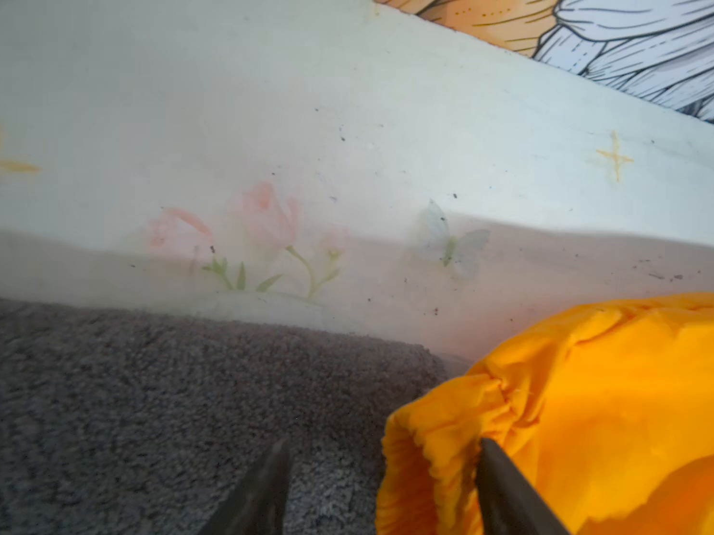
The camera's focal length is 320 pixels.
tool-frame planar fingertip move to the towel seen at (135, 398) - 7.4 centimeters left, then 1.4 centimeters up.
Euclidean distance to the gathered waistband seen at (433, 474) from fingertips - 1.7 centimeters.
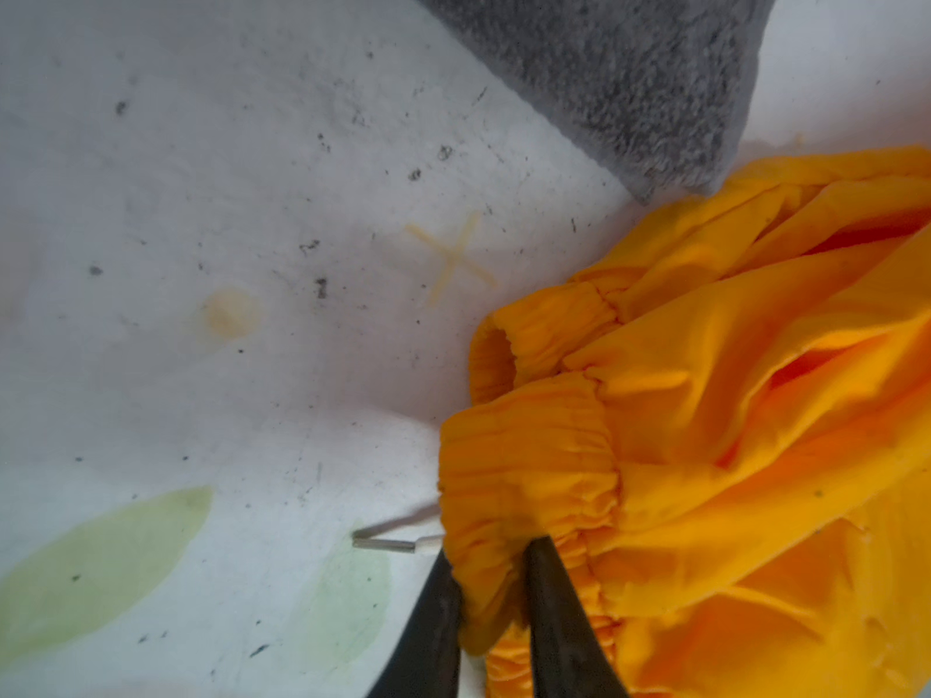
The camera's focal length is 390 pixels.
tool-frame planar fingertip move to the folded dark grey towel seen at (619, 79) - 3.2 centimeters right, then 9.8 centimeters up.
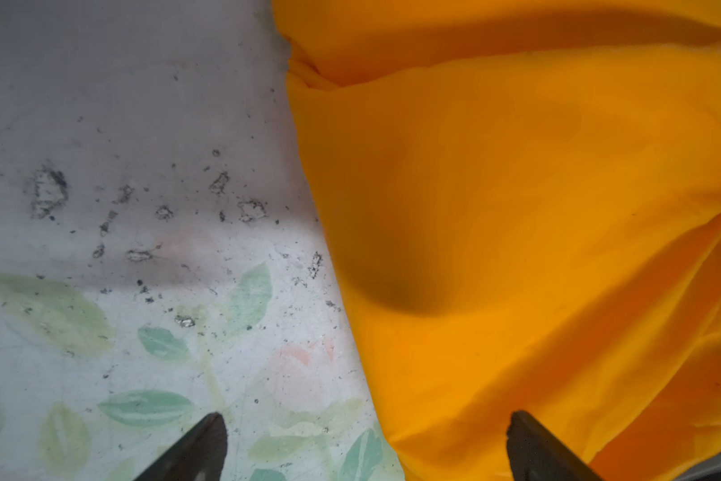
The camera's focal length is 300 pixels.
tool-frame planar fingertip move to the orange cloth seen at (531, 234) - 5.8 centimeters right, then 4.8 centimeters up.
